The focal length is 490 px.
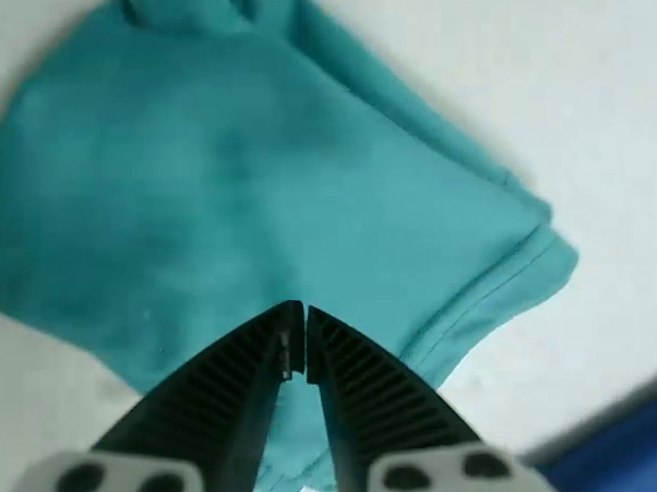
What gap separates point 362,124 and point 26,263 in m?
0.130

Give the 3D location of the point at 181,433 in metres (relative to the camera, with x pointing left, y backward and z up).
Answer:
(0.025, -0.085, -0.032)

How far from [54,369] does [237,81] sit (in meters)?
0.135

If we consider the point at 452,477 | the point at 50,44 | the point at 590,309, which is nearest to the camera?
the point at 452,477

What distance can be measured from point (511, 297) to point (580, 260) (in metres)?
0.031

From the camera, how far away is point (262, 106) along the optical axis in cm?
16.6

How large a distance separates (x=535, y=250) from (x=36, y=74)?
0.598ft

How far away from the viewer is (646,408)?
8.08 inches

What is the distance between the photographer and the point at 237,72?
0.163m

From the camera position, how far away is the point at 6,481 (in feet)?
0.703

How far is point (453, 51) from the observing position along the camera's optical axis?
0.167 meters

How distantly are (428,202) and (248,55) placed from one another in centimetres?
7.9

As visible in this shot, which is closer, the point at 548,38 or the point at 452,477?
the point at 452,477

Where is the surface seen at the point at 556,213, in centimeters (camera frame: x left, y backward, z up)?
(-8.5, -18.5, 1.2)

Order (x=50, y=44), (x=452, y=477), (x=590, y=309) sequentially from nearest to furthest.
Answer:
(x=452, y=477) → (x=50, y=44) → (x=590, y=309)

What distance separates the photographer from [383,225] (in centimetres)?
18.0

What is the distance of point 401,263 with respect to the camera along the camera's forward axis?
7.30 inches

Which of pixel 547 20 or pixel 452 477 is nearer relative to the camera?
pixel 452 477

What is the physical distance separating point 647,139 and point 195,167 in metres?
0.162

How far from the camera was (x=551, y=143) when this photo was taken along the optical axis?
0.581ft

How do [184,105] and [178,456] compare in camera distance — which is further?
[184,105]

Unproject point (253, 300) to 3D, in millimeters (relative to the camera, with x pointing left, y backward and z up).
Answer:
(28, -187, -21)

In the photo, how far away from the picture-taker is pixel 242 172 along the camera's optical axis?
17.1cm
